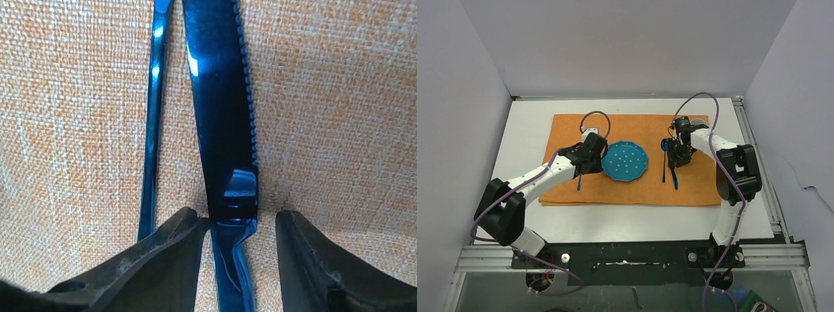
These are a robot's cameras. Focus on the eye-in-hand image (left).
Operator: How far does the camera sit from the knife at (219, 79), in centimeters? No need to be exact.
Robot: Roughly 12 centimeters.
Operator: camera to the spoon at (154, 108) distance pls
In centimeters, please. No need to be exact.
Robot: Depth: 14 centimeters.
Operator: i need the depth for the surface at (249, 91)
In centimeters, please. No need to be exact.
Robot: 13 centimeters from the camera.
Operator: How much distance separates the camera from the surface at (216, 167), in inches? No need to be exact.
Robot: I'd say 6 inches.
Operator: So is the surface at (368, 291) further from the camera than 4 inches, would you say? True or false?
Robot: false
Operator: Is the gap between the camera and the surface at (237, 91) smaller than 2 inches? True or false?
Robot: false
